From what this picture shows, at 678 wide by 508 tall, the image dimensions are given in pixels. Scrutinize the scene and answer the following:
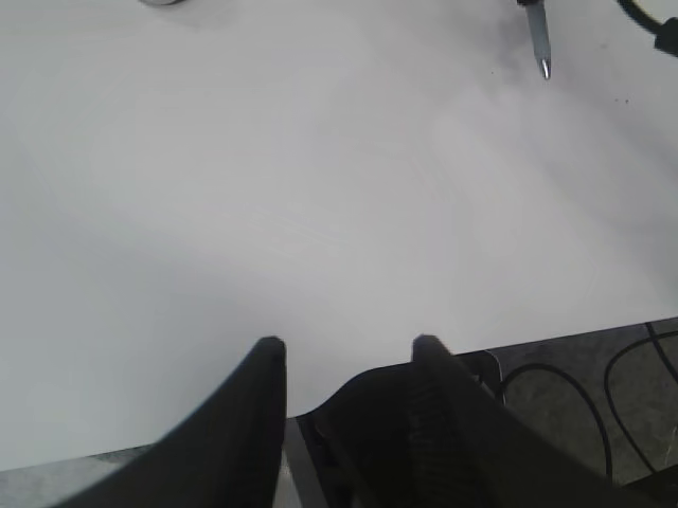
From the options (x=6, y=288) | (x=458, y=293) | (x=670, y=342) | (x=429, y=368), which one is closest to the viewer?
(x=429, y=368)

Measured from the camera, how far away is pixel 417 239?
0.39m

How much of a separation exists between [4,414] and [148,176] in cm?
17.8

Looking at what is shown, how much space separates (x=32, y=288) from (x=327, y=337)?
198mm

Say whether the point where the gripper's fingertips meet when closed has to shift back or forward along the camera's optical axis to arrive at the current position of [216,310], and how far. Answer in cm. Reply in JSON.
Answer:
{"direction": "forward", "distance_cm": 24.2}

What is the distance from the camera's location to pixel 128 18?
0.36 m

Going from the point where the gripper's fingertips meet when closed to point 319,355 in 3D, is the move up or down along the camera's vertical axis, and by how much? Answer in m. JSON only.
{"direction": "down", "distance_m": 0.053}

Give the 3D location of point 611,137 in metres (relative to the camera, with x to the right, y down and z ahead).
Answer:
(0.220, -0.081, 0.426)

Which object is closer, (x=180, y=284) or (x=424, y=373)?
(x=424, y=373)

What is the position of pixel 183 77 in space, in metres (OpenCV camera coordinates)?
(-0.108, -0.111, 0.364)

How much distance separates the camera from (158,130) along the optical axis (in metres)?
0.36

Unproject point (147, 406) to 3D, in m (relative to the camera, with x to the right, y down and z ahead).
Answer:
(-0.129, 0.114, 0.353)

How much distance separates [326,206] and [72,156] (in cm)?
17.3

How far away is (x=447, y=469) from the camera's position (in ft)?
0.28

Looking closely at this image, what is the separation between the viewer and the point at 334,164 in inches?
15.03

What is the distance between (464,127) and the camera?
402 mm

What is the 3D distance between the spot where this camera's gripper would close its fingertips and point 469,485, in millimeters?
50

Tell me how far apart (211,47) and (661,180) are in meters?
0.37

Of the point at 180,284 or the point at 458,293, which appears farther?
the point at 458,293

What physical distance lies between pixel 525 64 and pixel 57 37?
340 mm

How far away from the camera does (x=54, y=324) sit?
0.34 meters

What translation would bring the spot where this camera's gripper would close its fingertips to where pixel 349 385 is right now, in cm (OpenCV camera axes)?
(0.5, 7.7, 26.0)

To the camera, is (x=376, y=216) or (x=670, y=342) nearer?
(x=376, y=216)

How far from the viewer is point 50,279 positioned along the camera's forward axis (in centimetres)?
34.3

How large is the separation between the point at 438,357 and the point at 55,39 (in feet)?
1.17

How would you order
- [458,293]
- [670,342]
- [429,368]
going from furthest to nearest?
[670,342], [458,293], [429,368]

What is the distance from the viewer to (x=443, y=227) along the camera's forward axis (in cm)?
39.6
